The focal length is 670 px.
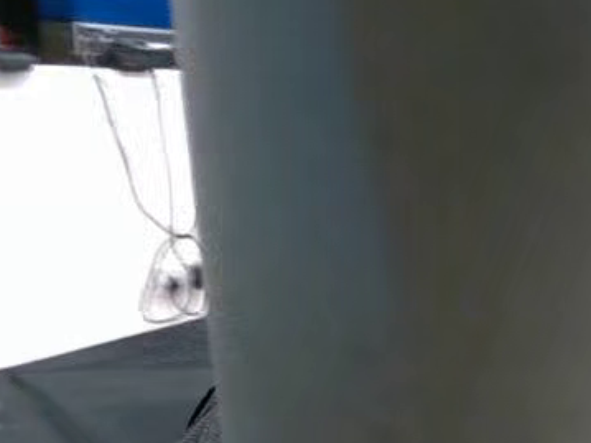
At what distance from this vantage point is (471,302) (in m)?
0.04

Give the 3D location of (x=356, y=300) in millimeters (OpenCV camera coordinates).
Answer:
(4, 6, 47)

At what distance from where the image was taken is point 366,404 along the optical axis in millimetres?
49

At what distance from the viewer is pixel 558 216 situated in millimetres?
42

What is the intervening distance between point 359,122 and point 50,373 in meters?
0.43

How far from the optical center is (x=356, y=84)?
0.141ft

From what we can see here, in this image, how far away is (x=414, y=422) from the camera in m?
0.05

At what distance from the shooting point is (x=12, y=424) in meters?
0.37

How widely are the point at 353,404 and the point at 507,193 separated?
0.78 inches

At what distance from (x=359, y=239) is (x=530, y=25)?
17 mm

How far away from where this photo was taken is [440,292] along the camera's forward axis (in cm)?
4.5

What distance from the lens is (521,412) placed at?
46mm

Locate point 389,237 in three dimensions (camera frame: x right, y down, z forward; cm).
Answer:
(0.6, 0.1, 4.5)

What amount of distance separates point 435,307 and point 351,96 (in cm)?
1.5

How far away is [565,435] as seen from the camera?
0.05 meters

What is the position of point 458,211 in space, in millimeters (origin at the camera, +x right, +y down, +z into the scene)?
(11, -1, 43)

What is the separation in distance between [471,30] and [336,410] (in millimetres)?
29
